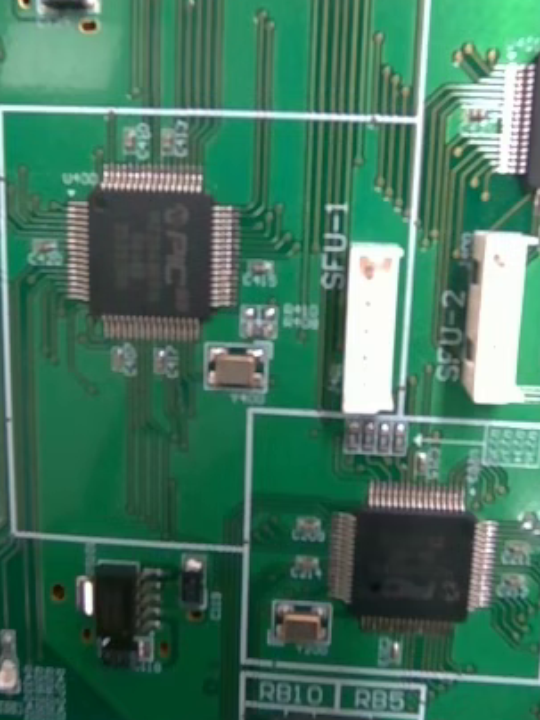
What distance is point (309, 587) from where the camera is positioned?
62mm

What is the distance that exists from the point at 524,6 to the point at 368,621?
5.2 cm

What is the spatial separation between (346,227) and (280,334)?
0.033 ft

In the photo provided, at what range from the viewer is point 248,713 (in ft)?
0.22

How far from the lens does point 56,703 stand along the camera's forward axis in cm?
6.7

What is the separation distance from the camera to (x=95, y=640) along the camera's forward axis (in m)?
0.07

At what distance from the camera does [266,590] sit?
63 mm

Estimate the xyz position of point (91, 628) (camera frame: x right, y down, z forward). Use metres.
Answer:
(-0.016, 0.024, 0.065)

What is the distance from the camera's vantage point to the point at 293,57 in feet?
0.17

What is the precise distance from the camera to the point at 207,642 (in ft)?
0.21

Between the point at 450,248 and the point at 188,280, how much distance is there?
2.1cm

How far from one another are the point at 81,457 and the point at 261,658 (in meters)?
0.02

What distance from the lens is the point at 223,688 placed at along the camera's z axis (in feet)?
0.21

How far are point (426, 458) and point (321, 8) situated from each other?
0.120 feet

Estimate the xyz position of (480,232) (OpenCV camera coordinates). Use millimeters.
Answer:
(16, -10, 53)

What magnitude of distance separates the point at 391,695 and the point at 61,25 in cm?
6.3

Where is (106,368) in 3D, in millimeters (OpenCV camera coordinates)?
(-14, 1, 59)

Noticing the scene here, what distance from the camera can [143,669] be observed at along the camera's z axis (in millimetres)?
66
